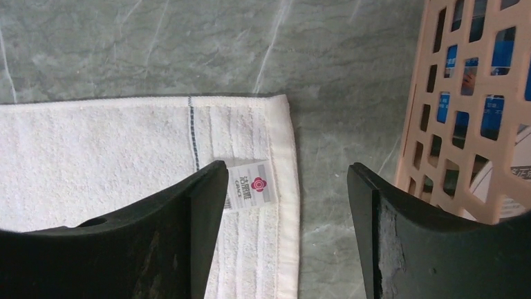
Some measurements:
- sideways move needed to align with the towel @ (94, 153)?
[A] left by 5.6 inches [B] right by 5.6 inches
- A
- Would the gripper still be short of the towel after advancing 4 inches in the direction it points?
[A] No [B] Yes
- A
